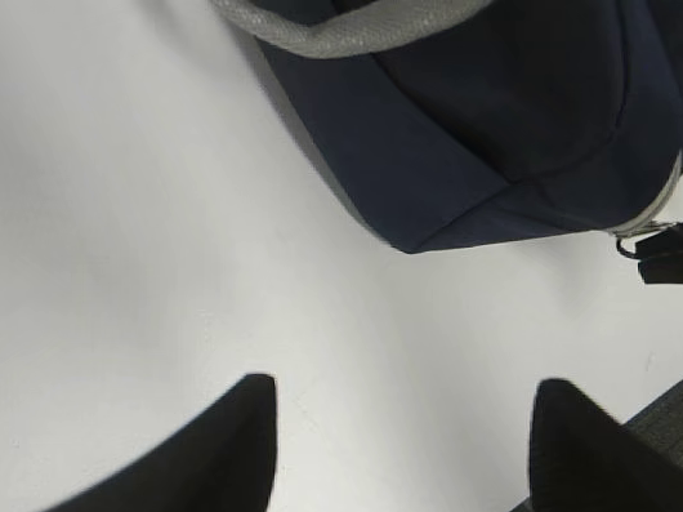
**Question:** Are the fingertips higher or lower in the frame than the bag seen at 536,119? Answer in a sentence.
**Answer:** In the frame, the fingertips appear lower than the bag seen at 536,119.

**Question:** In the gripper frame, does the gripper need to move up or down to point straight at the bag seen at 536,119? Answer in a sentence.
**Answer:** In gripper coordinates, the vertical direction toward the bag seen at 536,119 is up.

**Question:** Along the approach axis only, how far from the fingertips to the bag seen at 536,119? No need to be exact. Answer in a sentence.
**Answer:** The remaining forward travel before the fingers are even with the bag seen at 536,119 is 11cm.

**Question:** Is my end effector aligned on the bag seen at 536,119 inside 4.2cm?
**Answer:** Nope

